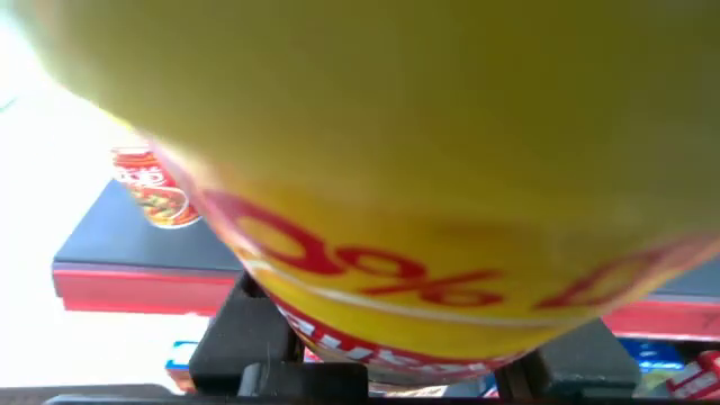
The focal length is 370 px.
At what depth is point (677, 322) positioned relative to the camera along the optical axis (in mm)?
355

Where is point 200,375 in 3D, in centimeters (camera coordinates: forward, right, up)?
(7.0, -3.0, -3.2)

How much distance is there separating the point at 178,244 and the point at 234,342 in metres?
0.29

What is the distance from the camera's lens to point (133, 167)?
27.0cm

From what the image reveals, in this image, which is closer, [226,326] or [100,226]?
[226,326]

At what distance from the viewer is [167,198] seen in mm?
302

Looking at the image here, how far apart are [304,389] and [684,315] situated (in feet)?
1.43

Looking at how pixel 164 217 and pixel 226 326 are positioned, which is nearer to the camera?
pixel 226 326

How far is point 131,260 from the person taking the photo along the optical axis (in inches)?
12.52

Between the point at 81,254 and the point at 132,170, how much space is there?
0.11 m

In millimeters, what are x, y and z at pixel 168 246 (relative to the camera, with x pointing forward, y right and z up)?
(332, -170, -37)

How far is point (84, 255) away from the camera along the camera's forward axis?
31.8cm

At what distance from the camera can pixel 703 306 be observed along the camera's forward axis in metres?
0.35

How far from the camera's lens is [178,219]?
0.33 m

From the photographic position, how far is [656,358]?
568 millimetres

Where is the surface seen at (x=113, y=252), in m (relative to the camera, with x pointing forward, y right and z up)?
(0.322, -0.213, -0.041)

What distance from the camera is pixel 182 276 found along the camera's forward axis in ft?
1.03

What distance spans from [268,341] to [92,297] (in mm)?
318

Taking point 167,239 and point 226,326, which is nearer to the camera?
point 226,326

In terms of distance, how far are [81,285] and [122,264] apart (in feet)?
0.11
